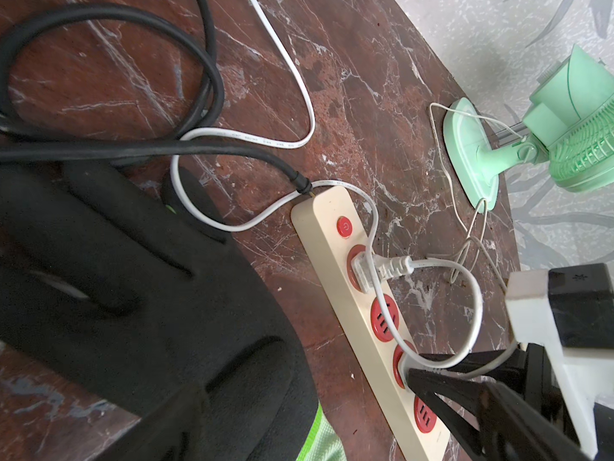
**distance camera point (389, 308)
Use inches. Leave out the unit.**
9.4

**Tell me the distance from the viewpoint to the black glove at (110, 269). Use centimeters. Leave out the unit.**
14.2

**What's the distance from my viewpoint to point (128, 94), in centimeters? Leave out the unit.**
18.0

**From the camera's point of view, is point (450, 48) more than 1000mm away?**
no

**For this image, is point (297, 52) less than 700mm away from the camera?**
yes

